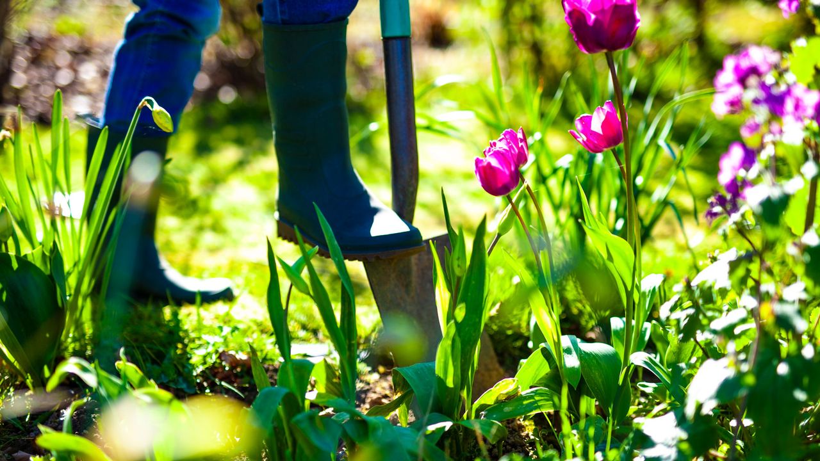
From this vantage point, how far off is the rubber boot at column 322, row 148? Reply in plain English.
Maybe 6.9 ft.
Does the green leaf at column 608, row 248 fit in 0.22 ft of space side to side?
yep
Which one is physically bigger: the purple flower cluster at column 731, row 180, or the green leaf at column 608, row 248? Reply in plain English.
I'd go with the green leaf.
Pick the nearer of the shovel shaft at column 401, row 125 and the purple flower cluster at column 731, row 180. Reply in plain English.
It's the purple flower cluster.
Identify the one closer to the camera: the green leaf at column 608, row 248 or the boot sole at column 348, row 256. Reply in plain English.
The green leaf is nearer the lens.
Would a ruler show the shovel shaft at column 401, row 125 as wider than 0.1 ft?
yep
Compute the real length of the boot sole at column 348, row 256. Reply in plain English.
Roughly 0.8 ft at its longest.
